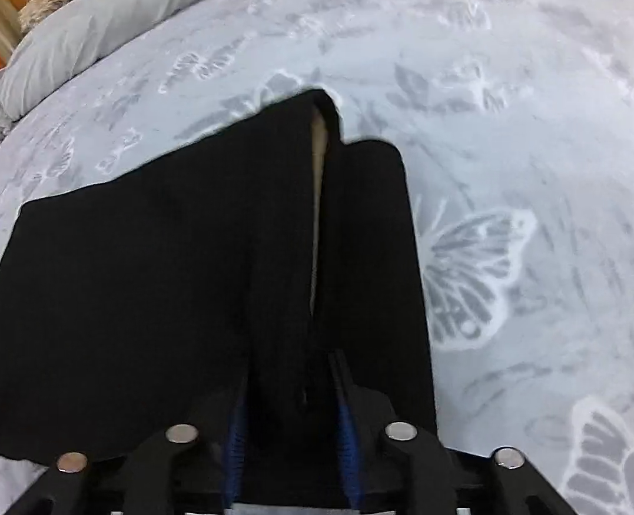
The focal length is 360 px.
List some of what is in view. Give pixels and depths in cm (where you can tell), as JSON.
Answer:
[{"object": "slit", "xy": [318, 172]}, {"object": "pants", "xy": [136, 290], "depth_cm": 20.2}]

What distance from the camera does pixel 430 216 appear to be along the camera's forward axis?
187mm

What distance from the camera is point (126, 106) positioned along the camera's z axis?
0.422 meters

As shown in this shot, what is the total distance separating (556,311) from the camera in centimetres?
14.1

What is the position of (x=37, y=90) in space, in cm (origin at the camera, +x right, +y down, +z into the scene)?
(-79.8, -50.8, 75.2)

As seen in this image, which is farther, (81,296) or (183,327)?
(81,296)

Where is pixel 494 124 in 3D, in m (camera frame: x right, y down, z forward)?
(0.114, -0.085, 0.204)

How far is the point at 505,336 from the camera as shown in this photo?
5.68 inches

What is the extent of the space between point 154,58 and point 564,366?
652mm

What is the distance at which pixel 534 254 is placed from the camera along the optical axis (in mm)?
157

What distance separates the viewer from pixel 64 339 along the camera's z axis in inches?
7.96

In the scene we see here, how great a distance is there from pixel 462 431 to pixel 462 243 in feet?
0.294

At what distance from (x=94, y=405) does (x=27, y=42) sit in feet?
4.158

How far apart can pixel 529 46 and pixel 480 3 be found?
10.6 centimetres

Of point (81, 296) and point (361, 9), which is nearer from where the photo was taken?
point (81, 296)

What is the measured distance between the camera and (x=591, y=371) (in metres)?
0.121

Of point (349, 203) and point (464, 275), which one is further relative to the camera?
point (349, 203)

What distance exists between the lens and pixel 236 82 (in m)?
0.333
